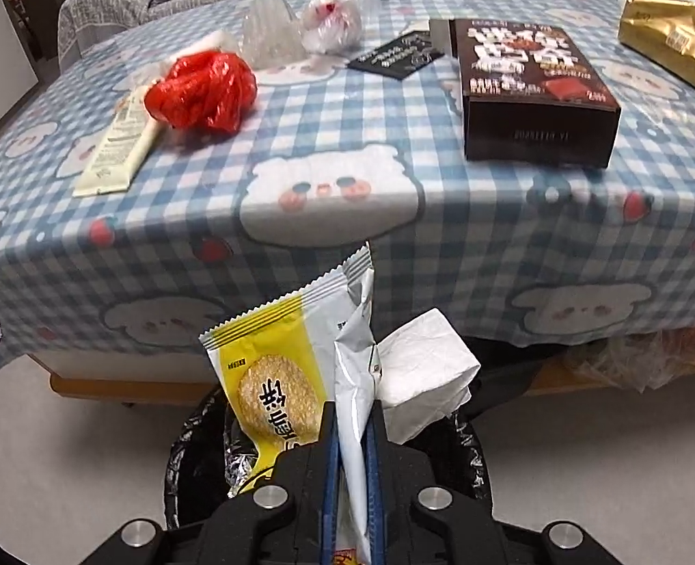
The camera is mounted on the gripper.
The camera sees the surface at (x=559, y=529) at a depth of six centimetres.
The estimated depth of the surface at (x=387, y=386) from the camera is thirteen centimetres.
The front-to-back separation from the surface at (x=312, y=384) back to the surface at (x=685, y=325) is eighteen centimetres.
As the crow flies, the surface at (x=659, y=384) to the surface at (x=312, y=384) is forty-seven centimetres.
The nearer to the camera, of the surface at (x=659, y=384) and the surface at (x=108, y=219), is the surface at (x=108, y=219).
